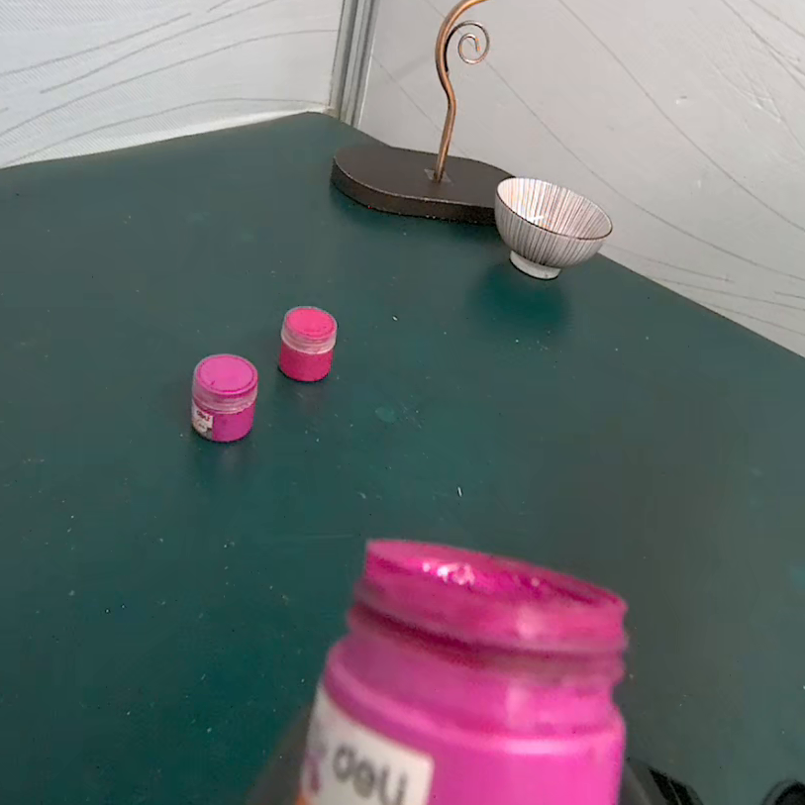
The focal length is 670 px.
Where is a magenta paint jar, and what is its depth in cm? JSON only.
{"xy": [459, 778], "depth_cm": 5.9}
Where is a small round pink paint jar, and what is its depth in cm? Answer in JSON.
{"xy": [222, 374], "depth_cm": 35.6}
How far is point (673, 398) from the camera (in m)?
0.524
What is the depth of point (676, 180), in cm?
69.4
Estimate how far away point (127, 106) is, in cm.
60.3
